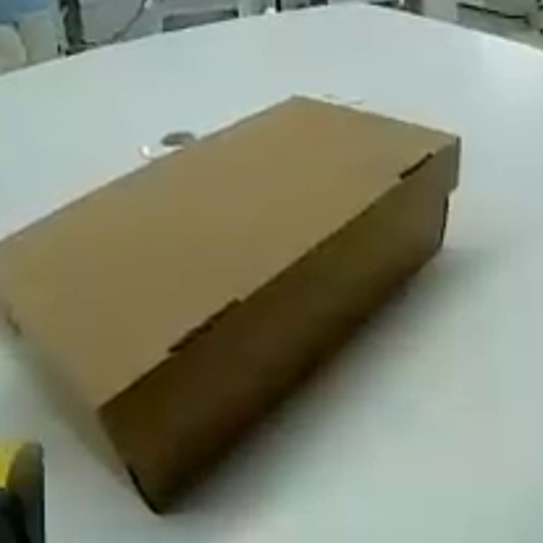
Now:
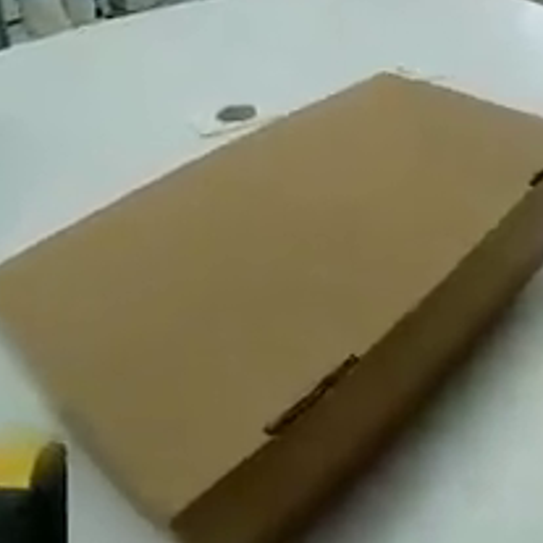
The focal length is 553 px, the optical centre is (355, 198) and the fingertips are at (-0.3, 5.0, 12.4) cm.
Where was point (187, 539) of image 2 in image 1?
[112, 431]
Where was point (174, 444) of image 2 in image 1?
[105, 359]
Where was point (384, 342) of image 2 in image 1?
[262, 294]
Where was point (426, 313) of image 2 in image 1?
[305, 280]
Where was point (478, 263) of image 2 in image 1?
[351, 242]
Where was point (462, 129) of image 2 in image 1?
[351, 139]
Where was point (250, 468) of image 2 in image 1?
[158, 379]
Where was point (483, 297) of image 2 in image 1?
[368, 273]
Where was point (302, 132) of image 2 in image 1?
[219, 148]
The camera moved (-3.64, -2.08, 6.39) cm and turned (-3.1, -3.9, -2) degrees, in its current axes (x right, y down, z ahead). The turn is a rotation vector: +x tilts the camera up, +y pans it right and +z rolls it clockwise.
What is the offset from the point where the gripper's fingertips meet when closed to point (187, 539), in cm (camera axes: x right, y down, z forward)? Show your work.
Match in image 1: (112, 431)
Lens distortion: too large to triangulate
Estimated depth ≈ 13.5 cm
Right of the camera ≈ -4.9 cm
Down from the camera ≈ 10.0 cm
From the fingertips = (right, down, depth) - fingertips = (-4.9, 10.0, 13.5) - (-0.3, 5.0, 12.4) = (-4.6, 5.0, 1.1) cm
Would closing now pinch that exact spot? no
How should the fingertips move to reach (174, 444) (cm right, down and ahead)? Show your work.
Match in image 1: (105, 359)
Lens distortion: large, but it has little effect on this depth
Corrected for the turn = (105, 359) rotated by (3.1, 3.9, 2) degrees = (147, 315)
Parallax in y = 315 - 444 = -129 px
Pixels from centre = 315 - 198 = 117 px
Depth = (focal length · move down - pixels from centre · move ahead) / parallax = (553 · (-2.08) - 117 · 6.39) / (-129) = (-1150.24 - 747.63) / (-129) = -1897.87 / (-129) = 14.7 cm
Right of the camera ≈ -5.4 cm
Down from the camera ≈ 7.3 cm
From the fingertips = (right, down, depth) - fingertips = (-5.4, 7.3, 14.7) - (-0.3, 5.0, 12.4) = (-5.1, 2.3, 2.3) cm
Would closing now pinch that exact spot? no
